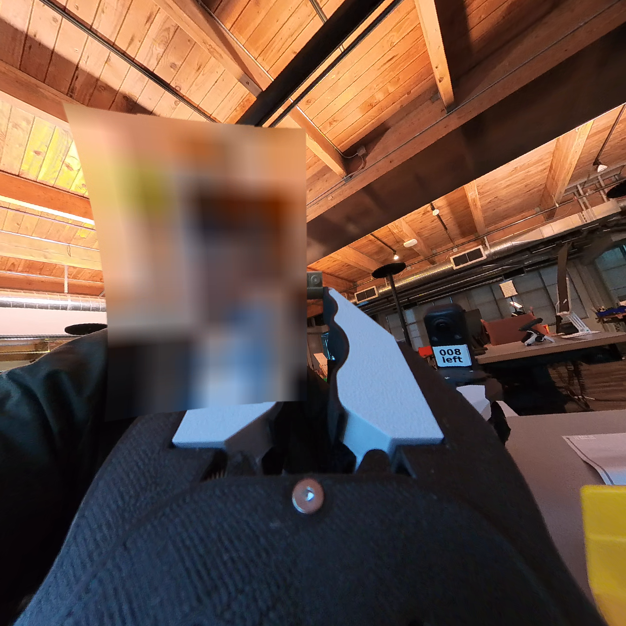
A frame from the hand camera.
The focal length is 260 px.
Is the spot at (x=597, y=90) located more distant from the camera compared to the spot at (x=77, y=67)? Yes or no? yes
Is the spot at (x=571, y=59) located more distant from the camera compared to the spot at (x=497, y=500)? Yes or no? yes
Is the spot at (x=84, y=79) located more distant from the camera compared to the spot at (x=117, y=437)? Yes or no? yes
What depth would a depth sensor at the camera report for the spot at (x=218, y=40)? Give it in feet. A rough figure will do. 6 feet
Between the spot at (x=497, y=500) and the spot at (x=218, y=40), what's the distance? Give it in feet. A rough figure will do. 9 feet
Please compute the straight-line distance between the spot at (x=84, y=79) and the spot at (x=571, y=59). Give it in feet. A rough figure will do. 13 feet
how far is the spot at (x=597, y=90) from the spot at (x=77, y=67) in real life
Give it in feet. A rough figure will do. 14 feet
